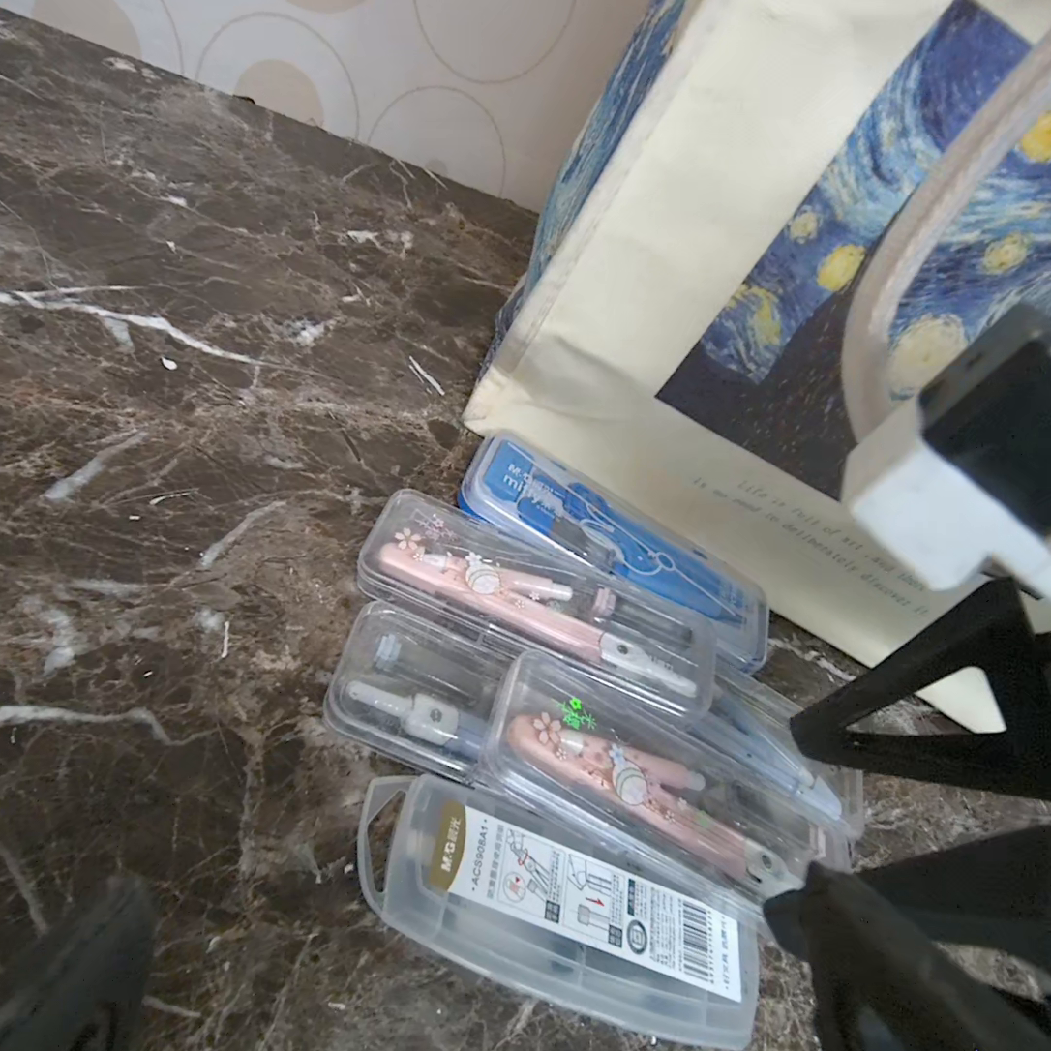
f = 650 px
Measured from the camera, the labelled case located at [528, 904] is 0.19 m away.
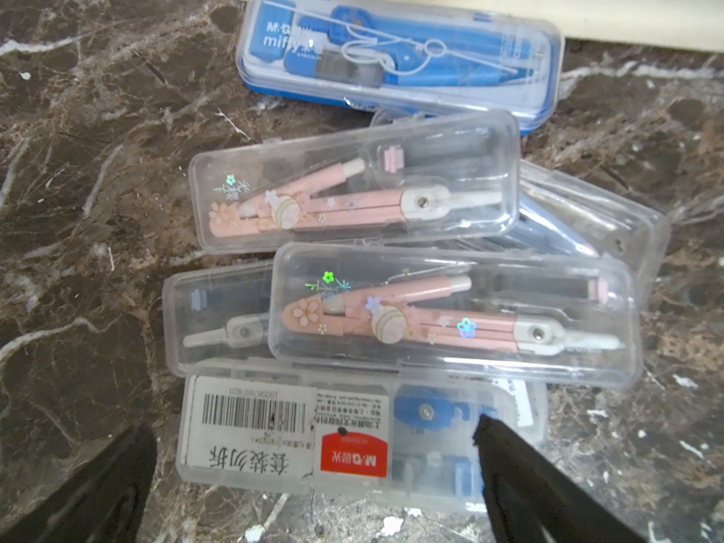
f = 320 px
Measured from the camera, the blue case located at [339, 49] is 0.16 m away.
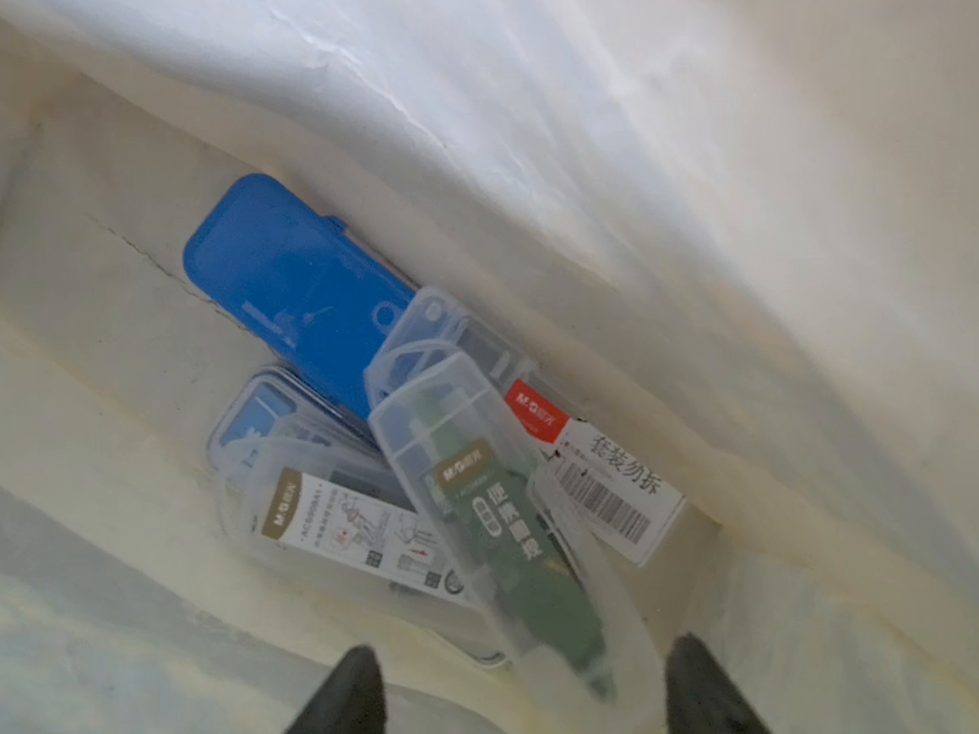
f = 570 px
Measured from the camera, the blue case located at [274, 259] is 0.22 m away.
